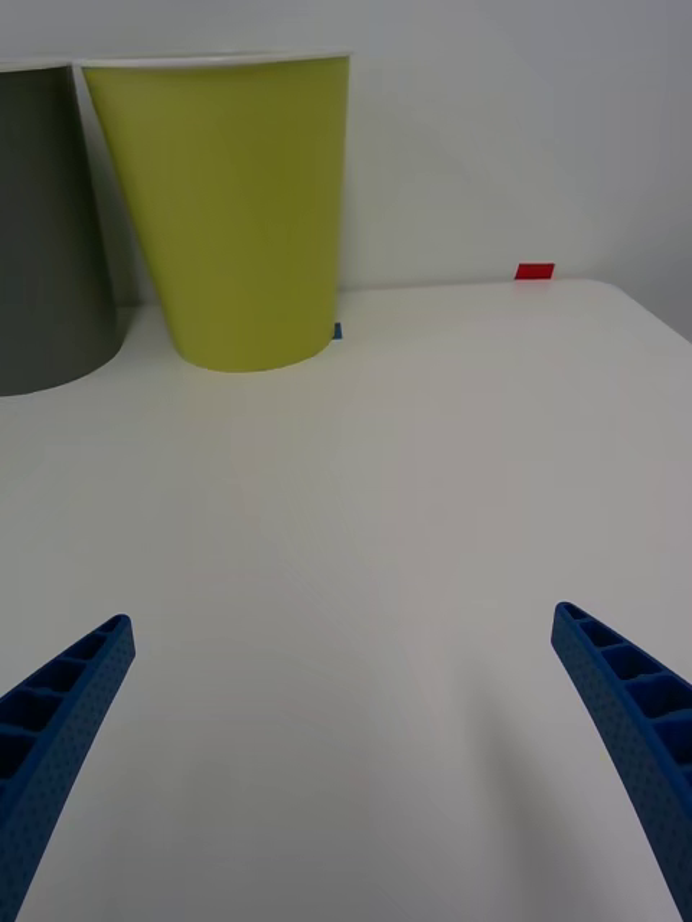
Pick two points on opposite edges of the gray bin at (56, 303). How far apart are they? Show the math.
True span ≈ 23.5 cm
Edges: (59, 66), (59, 383)
Span in pixels = 383 - 66 = 317 px
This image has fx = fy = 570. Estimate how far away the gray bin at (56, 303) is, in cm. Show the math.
Distance from the camera = focal length * true span / span in pixels = 570 * 23.5 / 317 = 42.3 cm
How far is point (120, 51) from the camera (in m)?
0.49
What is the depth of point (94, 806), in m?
0.22
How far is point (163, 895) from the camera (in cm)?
19.6
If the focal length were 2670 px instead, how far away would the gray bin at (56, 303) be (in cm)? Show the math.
Distance from the camera = focal length * true span / span in pixels = 2670 * 23.5 / 317 = 197.9 cm
